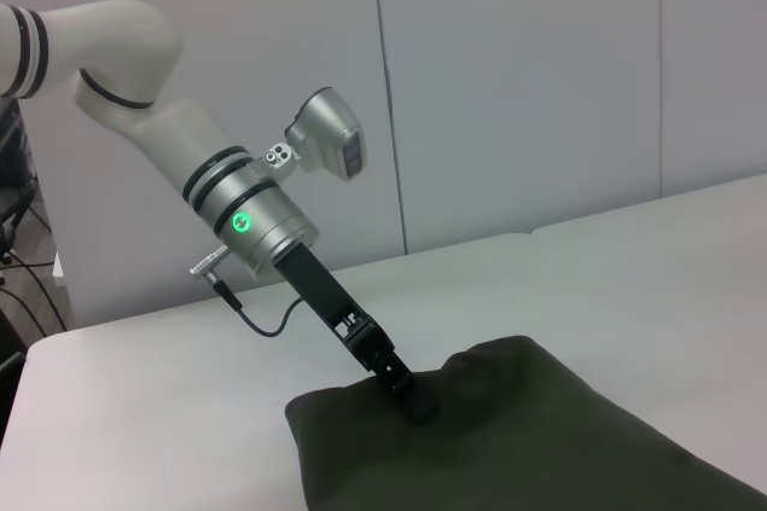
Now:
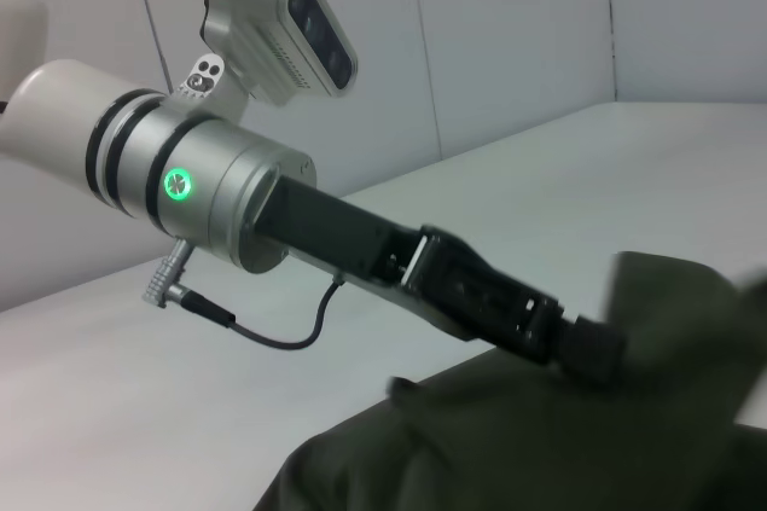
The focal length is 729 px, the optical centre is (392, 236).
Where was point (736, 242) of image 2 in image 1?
out of view
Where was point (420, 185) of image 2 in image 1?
[633, 223]
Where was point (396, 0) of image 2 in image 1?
[635, 20]
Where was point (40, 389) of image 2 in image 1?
[233, 389]
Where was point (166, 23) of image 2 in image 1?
[393, 35]
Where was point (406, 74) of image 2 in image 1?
[634, 100]
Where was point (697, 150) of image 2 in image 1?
out of view
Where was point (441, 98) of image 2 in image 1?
[670, 129]
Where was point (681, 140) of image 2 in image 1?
out of view
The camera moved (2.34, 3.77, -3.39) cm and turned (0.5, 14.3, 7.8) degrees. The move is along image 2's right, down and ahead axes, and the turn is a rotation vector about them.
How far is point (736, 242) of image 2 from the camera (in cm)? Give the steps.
Same point in image 1: out of view, so can't triangulate
Depth ≈ 63.2 cm
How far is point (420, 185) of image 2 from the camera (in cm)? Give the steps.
Same point in image 1: (633, 223)
Lens distortion: small
With the camera's turn undone = (633, 223) rotated by (-0.5, -14.3, -7.8) degrees = (440, 211)
Shift in y = 211 − 185 = 26 px
Pixels from centre = 211 − 236 = -25 px
Depth = (focal length × move down − pixels from centre × move ahead) / shift = (729 × 3.77 − (-25) × (-3.39)) / 26 = (2748.33 − 84.75) / 26 = 2663.58 / 26 = 102.4 cm
